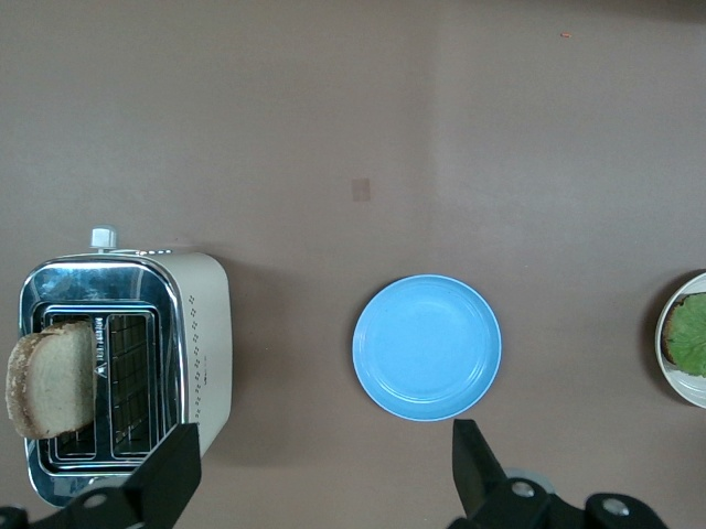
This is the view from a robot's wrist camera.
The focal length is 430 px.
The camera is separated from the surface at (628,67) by 56.6 centimetres.
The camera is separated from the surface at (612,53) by 56.4 centimetres.
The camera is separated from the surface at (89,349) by 41.0 centimetres.
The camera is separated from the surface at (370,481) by 59.8 centimetres.
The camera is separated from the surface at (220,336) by 51.3 centimetres.
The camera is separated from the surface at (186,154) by 56.1 centimetres.
